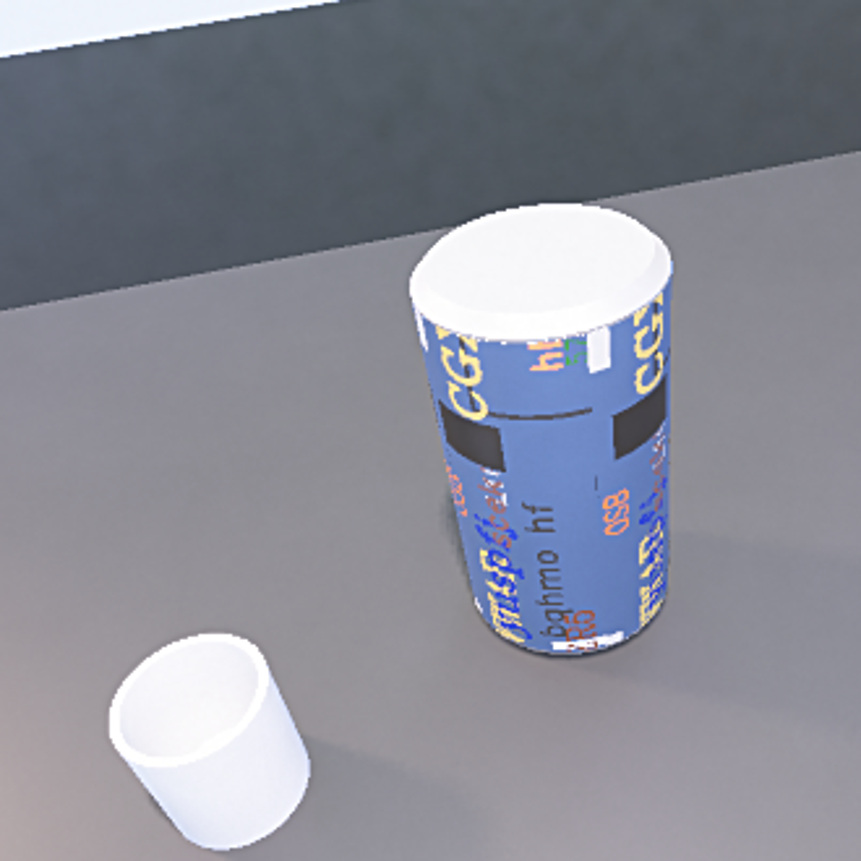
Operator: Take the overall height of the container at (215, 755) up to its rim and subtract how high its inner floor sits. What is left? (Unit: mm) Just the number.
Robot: 39
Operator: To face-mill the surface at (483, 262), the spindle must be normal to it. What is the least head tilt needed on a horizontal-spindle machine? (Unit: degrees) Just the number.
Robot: 90
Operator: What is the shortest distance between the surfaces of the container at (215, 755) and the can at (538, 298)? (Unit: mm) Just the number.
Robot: 67
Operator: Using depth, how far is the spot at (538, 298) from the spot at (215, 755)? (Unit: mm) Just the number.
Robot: 135
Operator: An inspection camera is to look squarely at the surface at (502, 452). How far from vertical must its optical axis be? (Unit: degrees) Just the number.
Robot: 90
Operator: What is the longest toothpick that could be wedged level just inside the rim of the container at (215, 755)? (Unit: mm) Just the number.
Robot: 36
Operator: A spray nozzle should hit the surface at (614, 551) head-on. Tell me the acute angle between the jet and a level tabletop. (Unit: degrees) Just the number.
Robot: 0
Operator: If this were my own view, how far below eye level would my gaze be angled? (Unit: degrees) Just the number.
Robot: 36
